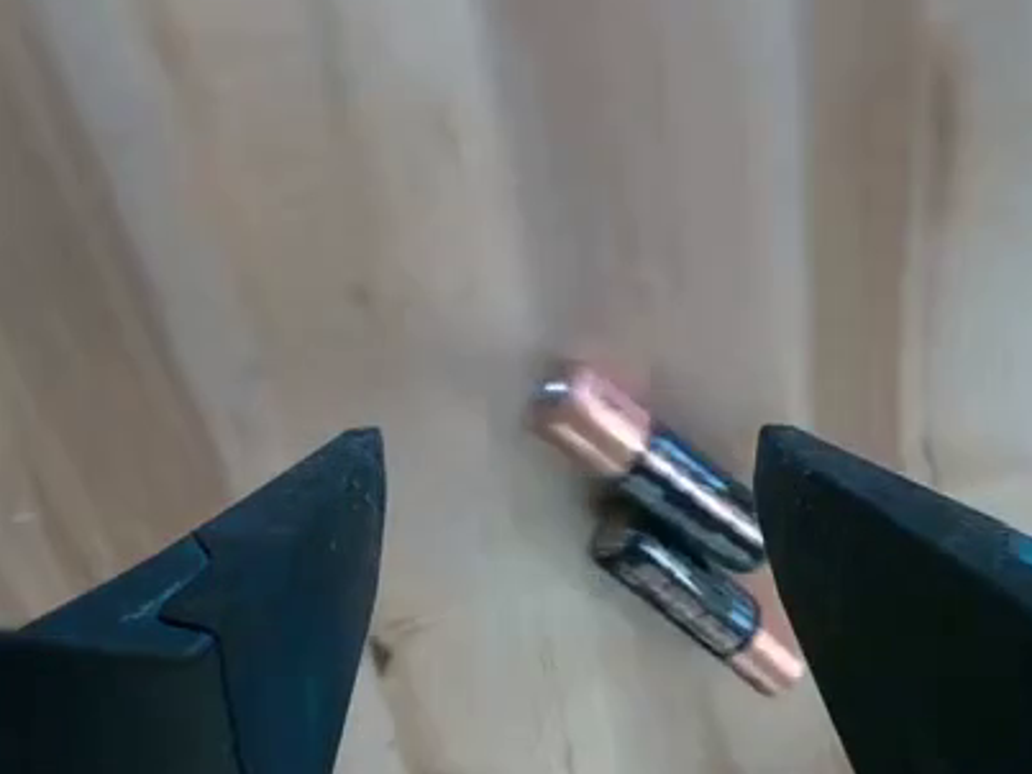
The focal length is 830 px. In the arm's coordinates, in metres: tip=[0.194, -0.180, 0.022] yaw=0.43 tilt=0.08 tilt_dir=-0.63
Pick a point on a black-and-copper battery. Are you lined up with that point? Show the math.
Black-and-copper battery: pixel (592, 419)
Going straight down, the gripper lands at: (557, 344)
Offset right in the picture ≈ 0.006 m
Offset up in the picture ≈ -0.013 m
Picture right, in the arm's axes = (cos(yaw), sin(yaw)) = (cos(0.43), sin(0.43)) = (0.909, 0.417)
Picture up, in the arm's axes = (-sin(yaw), cos(yaw)) = (-0.417, 0.909)
Move = offset right × picture right + offset up × picture up = 0.006 × (0.909, 0.417) + (-0.013) × (-0.417, 0.909) = (0.011, -0.009) m
Goal = tip + move = (0.194, -0.180) + (0.011, -0.009) = (0.205, -0.189) m
Distance to move = √(0.011² + (-0.009)²) = 0.014 m
Lined up (within 0.02 m)? 0.014 < 0.02, so yes
